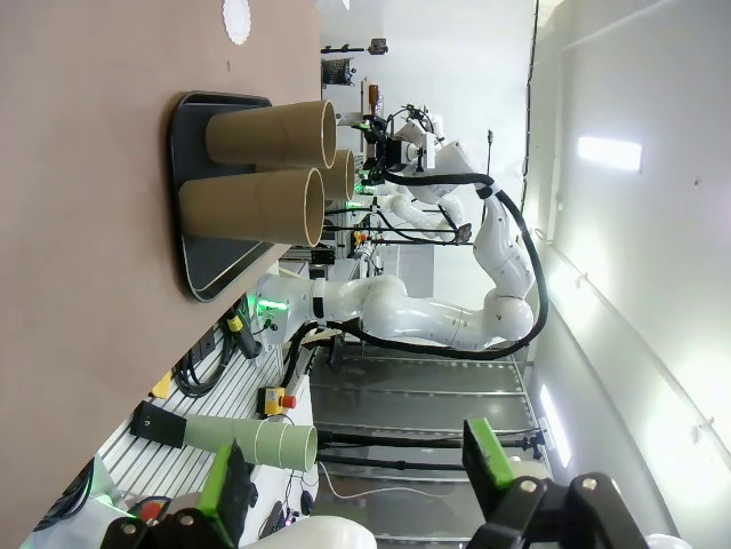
Q: how far is it the tray at x=201, y=275 to point x=561, y=512
A) 0.50 m
B) 0.29 m
C) 0.17 m
D) 0.87 m
A: A
Q: Of the tray at x=201, y=275 and point x=399, y=42, which is a longer way from the camera?
A) the tray at x=201, y=275
B) point x=399, y=42
A: B
Q: Tell me how far into the scene point x=42, y=77 sits, measured from the camera.
A) 0.21 m
B) 0.07 m
C) 0.12 m
D) 0.37 m
A: A
